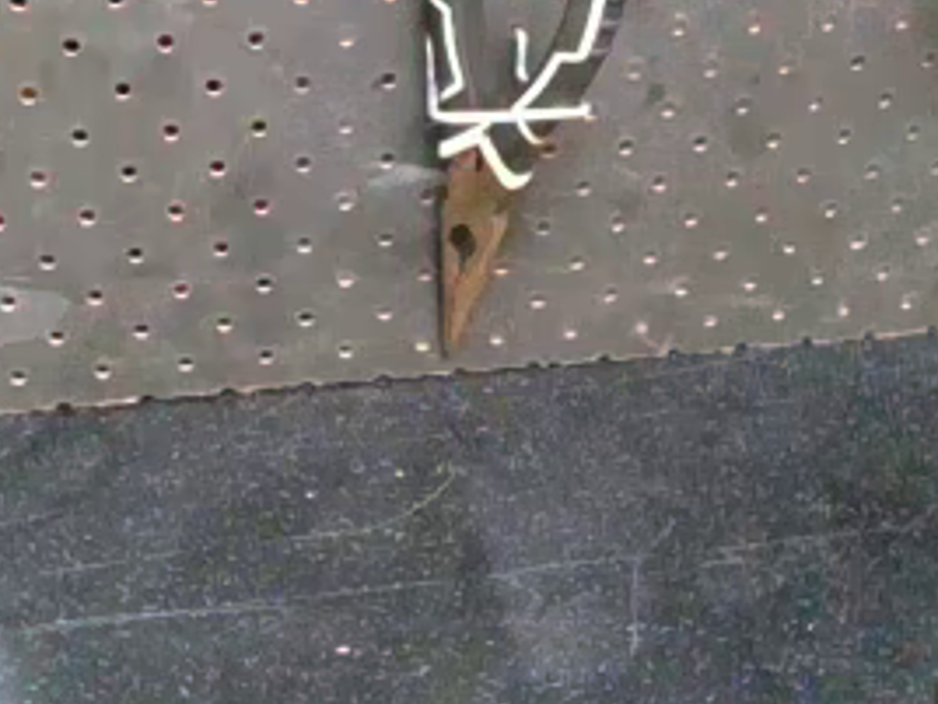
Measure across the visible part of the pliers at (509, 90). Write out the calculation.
Real size ≈ 4.9 cm
Endpoints: (428, 65), (588, 115)
Apparent size = √((588 - 428)² + (115 - 65)²) = 168 px
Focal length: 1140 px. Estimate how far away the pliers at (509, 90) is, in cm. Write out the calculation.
Distance from the camera = focal length · real size / apparent size = 1140 · 4.9 / 168 = 33.2 cm
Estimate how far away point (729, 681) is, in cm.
28.0
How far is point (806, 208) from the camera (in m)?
0.385
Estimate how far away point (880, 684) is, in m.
0.281
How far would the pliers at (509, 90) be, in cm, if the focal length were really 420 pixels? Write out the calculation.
Distance from the camera = focal length · real size / apparent size = 420 · 4.9 / 168 = 12.2 cm
